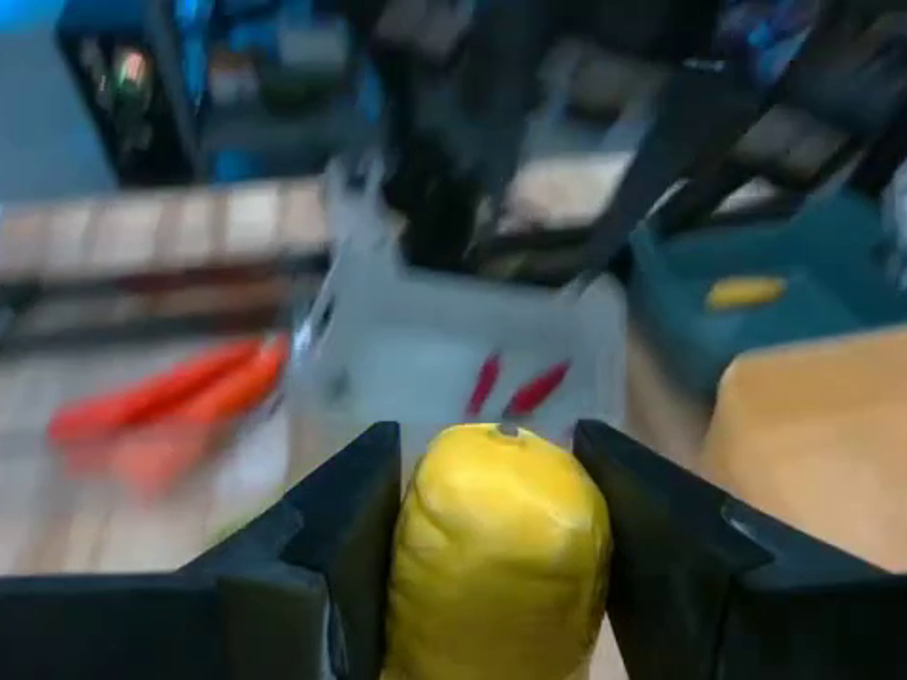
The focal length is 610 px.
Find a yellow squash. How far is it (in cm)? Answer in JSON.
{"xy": [499, 541], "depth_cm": 7.6}
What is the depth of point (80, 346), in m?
0.454
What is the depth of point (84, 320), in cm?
46.6
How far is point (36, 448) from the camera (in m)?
0.404
